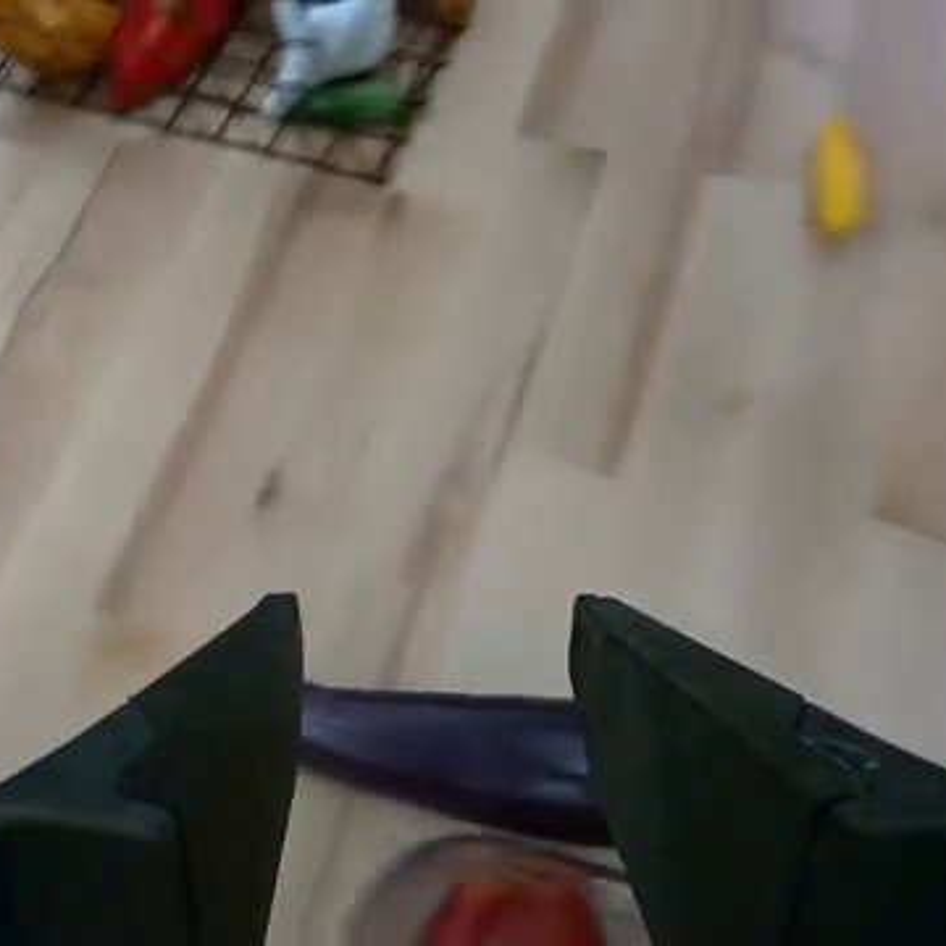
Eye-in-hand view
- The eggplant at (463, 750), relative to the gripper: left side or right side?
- From what I can see, right.
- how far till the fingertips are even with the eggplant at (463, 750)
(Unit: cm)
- Looks like 12.0 cm.
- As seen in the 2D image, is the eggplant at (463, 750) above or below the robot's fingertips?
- In the 2D image, the eggplant at (463, 750) is below the robot's fingertips.
